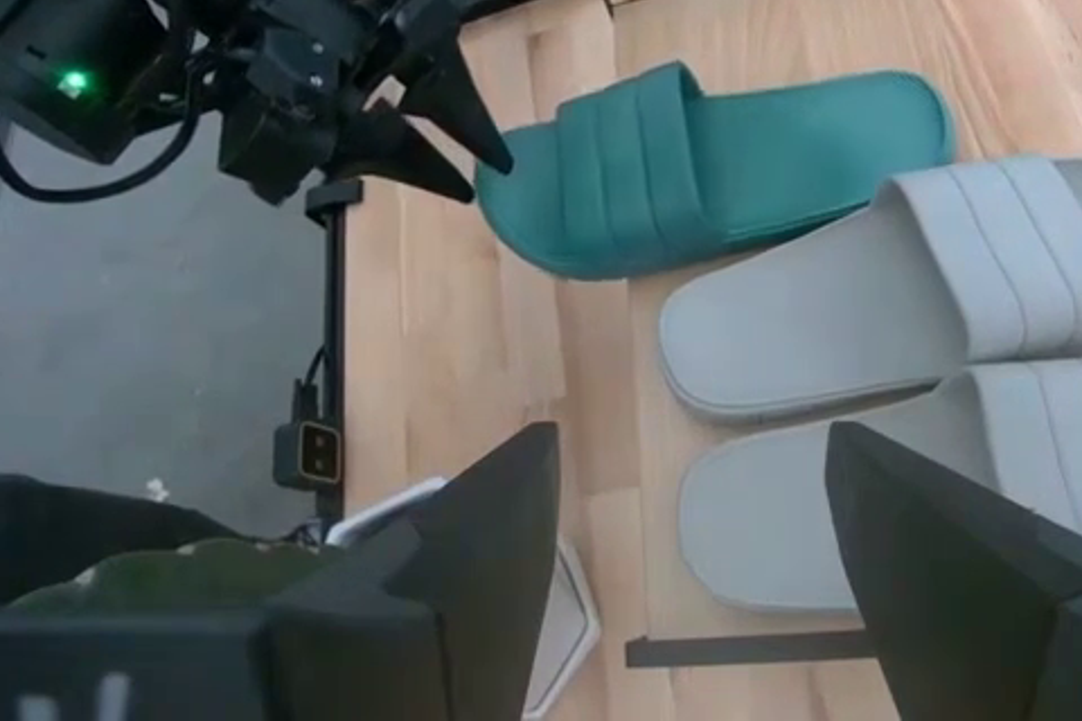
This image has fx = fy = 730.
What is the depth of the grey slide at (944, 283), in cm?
33.4
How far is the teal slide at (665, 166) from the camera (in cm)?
39.7
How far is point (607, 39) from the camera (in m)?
0.684
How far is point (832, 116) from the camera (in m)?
0.394
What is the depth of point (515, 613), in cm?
7.9
